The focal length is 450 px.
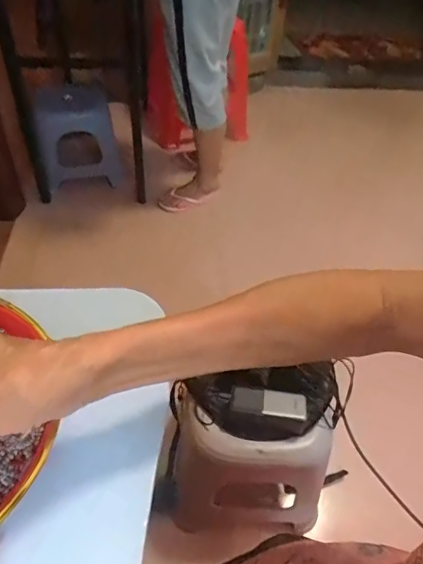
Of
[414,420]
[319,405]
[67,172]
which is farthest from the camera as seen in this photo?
[67,172]

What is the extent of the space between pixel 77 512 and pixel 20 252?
1.648 m

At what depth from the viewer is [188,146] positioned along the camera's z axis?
207.6 cm

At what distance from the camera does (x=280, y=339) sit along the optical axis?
0.300 meters

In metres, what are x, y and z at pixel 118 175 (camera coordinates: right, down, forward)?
(-0.372, -0.423, 1.775)

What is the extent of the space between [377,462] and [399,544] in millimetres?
325

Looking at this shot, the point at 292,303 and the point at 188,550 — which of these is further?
the point at 188,550

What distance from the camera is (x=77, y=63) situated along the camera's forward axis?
1807 mm

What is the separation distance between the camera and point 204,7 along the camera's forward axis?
4.119ft

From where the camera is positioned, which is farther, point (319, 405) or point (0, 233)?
point (0, 233)

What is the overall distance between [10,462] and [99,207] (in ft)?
5.325

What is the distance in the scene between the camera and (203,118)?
161.3cm

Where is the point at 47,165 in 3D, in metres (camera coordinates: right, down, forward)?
(-0.621, -0.441, 1.692)

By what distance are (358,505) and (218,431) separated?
461 millimetres

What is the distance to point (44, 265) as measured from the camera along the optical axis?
1.860 m

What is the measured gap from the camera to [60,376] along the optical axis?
24.6cm

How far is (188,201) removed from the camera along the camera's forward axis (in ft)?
5.900

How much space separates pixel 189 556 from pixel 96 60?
1.705m

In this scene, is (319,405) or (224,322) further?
(319,405)

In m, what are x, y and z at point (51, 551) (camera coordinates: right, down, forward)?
(-0.108, 0.181, 0.300)

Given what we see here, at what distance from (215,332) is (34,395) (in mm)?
111

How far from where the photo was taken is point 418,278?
1.027 ft

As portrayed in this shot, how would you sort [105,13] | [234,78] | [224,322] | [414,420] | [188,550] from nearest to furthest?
[224,322]
[188,550]
[414,420]
[105,13]
[234,78]
